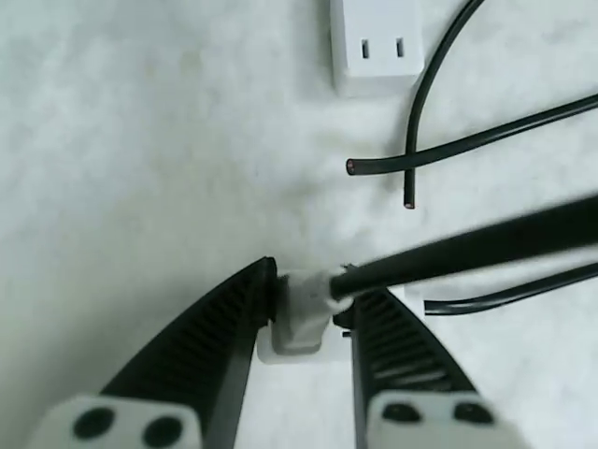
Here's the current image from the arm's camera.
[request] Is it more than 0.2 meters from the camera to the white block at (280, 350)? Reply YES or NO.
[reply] NO
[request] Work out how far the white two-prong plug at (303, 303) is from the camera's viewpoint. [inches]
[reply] Roughly 4.8 inches from the viewpoint.
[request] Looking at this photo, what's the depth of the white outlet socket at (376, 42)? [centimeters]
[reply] 14.7 centimeters from the camera.
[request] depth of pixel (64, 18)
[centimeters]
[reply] Depth: 15.7 centimeters.
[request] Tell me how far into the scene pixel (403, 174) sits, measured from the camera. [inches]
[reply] Somewhere near 6.2 inches.
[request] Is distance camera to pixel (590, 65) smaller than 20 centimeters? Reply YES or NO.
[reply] YES
